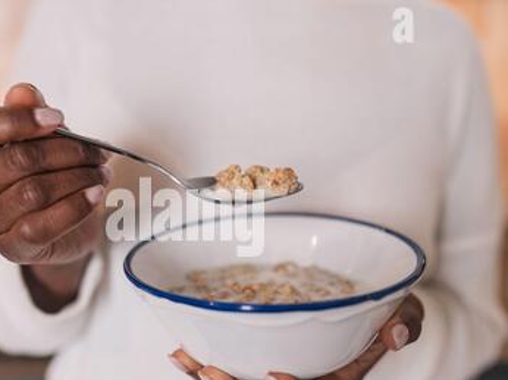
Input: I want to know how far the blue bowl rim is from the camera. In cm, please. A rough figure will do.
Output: Around 50 cm.
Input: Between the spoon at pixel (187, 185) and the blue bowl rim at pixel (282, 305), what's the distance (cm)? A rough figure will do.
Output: Around 11 cm.
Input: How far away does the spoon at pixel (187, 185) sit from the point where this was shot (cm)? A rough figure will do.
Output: Approximately 58 cm.
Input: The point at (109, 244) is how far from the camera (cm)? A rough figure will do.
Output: The depth is 68 cm.
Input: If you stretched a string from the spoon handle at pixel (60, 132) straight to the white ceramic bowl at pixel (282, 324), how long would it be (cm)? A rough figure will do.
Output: ~14 cm
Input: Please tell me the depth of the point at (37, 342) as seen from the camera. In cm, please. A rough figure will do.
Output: About 72 cm from the camera.
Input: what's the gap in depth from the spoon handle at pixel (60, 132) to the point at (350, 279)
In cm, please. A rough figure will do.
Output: My estimate is 8 cm.
